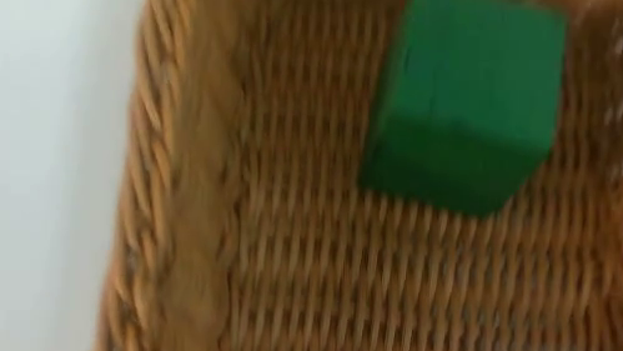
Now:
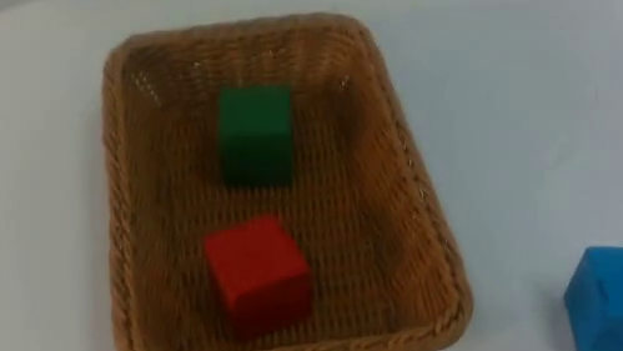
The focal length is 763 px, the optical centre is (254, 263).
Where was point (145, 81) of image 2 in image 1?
out of view
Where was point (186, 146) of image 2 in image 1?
[301, 63]
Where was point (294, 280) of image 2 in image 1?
out of view
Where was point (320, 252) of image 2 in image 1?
out of view
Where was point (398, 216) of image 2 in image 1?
out of view
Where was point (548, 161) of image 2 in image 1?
out of view
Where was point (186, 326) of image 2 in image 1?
out of view
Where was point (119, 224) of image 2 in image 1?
[121, 285]
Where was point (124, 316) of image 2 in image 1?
out of view
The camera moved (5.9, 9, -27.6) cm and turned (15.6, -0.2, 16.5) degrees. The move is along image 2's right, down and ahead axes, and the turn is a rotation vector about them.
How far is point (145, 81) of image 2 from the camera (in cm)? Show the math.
In image 1: out of view, so can't triangulate
Depth by eye: about 57.0 cm
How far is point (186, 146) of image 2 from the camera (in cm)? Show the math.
In image 1: (301, 63)
Lens distortion: small
Without the rotation = (301, 63) rotated by (-15.6, 0.2, -16.5) degrees = (274, 267)
Parallax in y = 267 - 146 = 121 px
Pixels from centre = 267 - 263 = 4 px
Depth = (focal length * move down - pixels from centre * move ahead) / parallax = (763 * 9 - 4 * (-27.6)) / 121 = (6867 - (-110.4)) / 121 = 6977.4 / 121 = 57.7 cm
